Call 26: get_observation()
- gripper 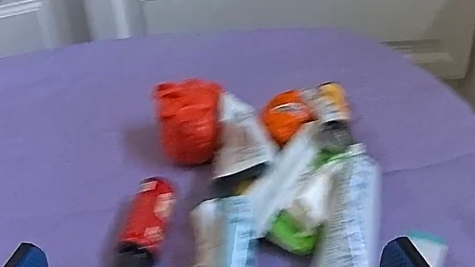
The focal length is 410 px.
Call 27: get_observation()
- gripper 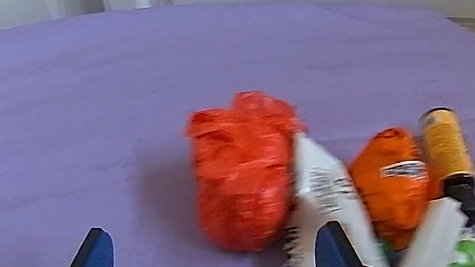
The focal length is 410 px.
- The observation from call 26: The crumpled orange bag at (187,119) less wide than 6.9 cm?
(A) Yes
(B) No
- A
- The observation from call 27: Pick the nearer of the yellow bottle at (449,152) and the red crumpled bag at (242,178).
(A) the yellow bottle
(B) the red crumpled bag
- B
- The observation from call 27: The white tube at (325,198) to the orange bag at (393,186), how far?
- 3.1 cm
